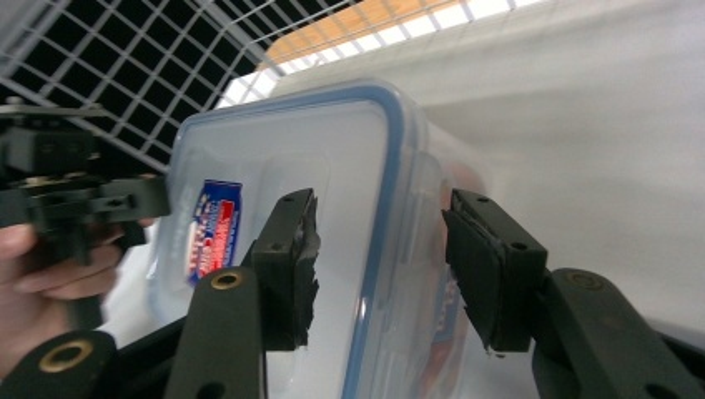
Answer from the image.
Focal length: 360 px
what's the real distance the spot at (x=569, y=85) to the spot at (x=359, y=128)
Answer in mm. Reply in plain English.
approx 121 millimetres

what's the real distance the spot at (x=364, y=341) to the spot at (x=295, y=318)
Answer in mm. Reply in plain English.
approx 19 millimetres

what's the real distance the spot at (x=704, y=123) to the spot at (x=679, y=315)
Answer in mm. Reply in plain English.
approx 66 millimetres

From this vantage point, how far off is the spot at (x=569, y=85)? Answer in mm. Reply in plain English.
Looks like 161 millimetres.

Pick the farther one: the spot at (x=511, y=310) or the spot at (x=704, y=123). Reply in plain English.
It would be the spot at (x=704, y=123).

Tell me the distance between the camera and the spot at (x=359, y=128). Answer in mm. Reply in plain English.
I'd say 95 millimetres.

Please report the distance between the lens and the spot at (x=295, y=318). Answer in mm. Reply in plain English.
Depth: 71 millimetres.

